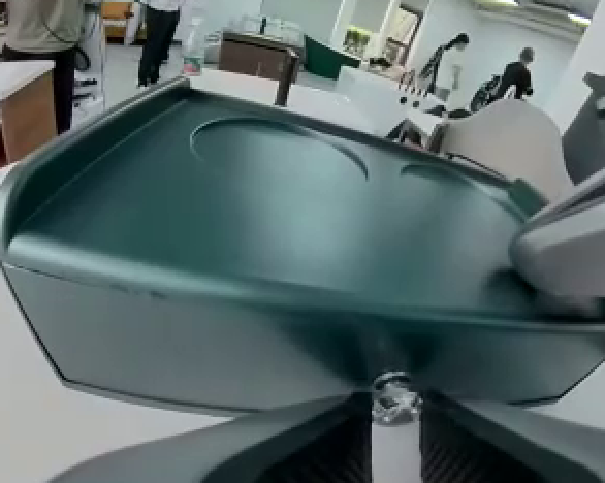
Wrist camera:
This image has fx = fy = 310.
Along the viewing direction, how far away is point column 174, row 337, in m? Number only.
0.09
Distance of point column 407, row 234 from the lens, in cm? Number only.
12
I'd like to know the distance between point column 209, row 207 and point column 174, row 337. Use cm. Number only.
4
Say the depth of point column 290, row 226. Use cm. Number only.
11
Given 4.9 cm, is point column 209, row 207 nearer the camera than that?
nope
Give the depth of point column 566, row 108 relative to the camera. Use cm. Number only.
116
